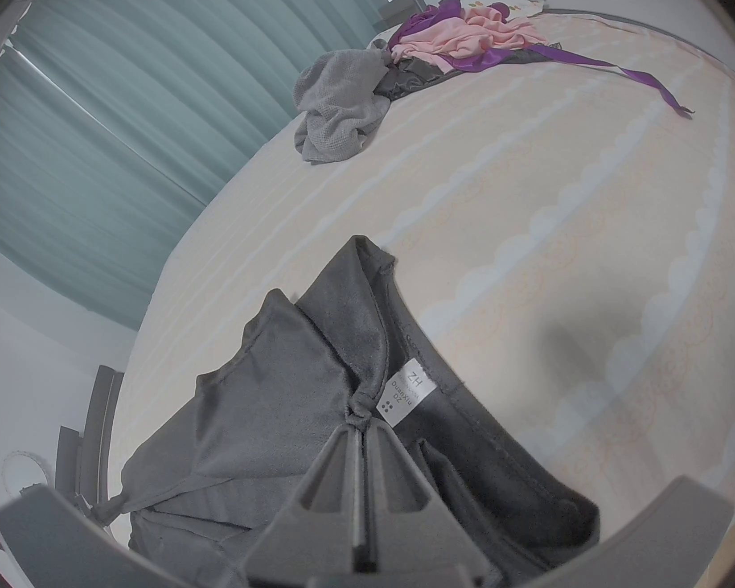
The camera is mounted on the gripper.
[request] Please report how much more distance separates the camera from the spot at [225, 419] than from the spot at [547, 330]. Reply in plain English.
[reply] That's about 2.4 in.
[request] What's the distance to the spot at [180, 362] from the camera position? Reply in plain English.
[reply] Somewhere near 11.4 in.
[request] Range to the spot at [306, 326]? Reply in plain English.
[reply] It's 5.9 in away.
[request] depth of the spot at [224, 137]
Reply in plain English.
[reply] Maybe 42.7 in.
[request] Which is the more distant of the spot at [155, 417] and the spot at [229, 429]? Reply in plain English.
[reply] The spot at [155, 417].
